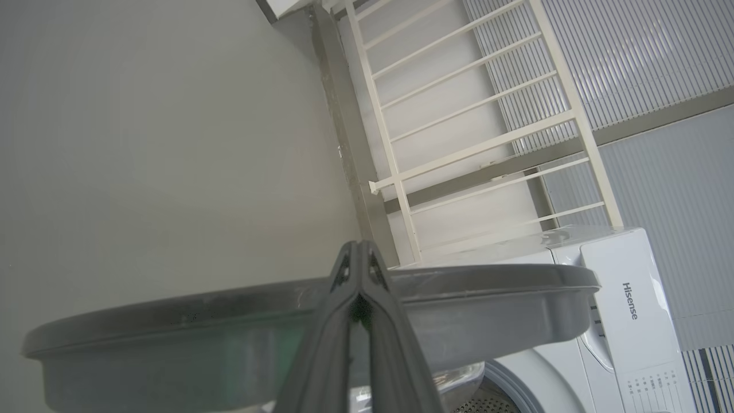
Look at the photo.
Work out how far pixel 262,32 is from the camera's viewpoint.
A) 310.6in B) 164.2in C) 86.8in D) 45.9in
D

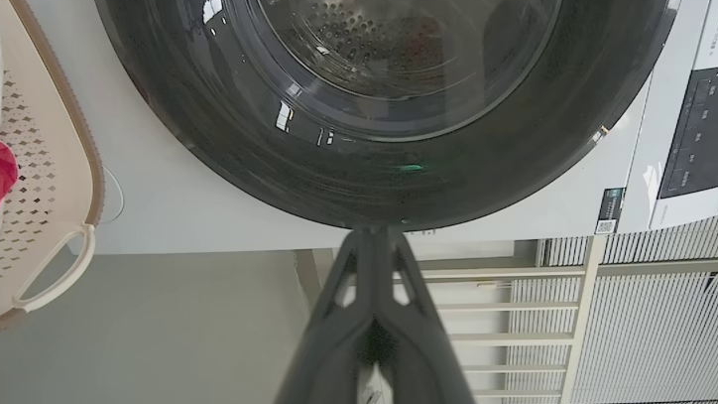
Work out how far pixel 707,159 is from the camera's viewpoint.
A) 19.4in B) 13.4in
A

